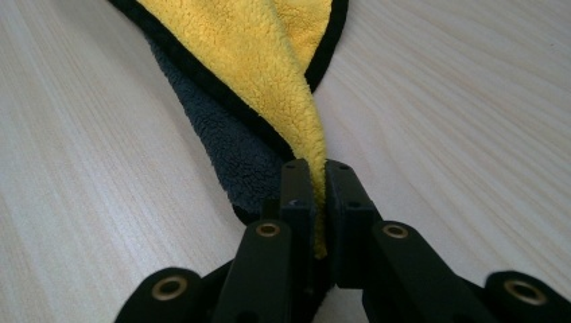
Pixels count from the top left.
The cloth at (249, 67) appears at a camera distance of 5.3 in.
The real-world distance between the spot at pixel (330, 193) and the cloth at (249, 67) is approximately 3.0 in.
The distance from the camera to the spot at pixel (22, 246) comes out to 4.6 in.
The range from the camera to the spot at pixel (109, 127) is 5.6 in.
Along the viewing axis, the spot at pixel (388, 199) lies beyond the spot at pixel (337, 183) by 1.7 in.
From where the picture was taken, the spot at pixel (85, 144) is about 5.4 in away.
